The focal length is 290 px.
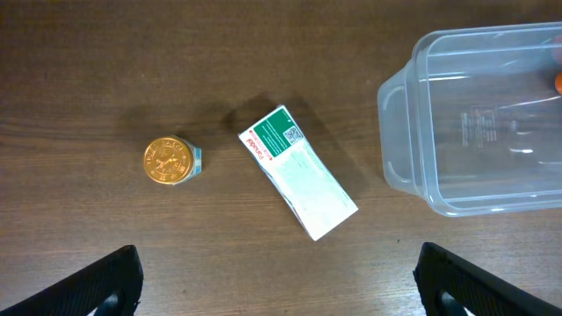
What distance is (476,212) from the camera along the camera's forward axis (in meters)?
0.20

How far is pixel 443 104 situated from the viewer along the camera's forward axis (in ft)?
1.00

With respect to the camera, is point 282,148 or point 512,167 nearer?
point 282,148

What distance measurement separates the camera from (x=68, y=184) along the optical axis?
277mm

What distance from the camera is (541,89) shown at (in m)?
0.31

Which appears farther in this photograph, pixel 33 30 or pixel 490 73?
pixel 490 73

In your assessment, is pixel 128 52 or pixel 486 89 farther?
pixel 486 89

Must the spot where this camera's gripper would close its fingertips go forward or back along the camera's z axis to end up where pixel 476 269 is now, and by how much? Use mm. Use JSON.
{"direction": "back", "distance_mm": 22}

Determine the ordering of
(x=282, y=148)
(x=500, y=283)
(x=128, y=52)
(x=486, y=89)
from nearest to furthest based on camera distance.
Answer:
(x=500, y=283) → (x=282, y=148) → (x=128, y=52) → (x=486, y=89)

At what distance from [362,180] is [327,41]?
0.15 meters

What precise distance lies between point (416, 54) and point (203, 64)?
197mm

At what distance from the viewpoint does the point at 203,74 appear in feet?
0.95

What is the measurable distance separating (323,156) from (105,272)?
240 millimetres

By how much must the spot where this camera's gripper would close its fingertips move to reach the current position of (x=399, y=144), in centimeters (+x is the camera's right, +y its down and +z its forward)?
(10.6, -4.7, 16.0)

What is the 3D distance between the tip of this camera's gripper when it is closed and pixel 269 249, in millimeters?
204

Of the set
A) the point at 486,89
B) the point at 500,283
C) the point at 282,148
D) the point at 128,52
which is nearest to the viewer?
the point at 500,283

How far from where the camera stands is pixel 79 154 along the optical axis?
278mm

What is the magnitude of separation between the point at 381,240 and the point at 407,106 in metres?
0.15

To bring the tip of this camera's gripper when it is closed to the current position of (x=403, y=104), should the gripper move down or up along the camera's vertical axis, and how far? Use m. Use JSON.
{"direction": "up", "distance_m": 0.080}

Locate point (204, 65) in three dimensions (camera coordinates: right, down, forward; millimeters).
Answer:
(-79, -95, 289)

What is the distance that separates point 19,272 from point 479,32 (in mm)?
448

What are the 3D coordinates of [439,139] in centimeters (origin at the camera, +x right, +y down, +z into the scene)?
(16.8, -2.1, 30.4)

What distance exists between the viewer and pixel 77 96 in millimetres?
279

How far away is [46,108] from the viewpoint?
277 millimetres

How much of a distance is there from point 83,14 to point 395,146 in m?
0.33

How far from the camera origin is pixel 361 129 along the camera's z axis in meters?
0.30

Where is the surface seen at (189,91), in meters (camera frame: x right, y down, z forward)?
(-0.094, -0.068, 0.287)
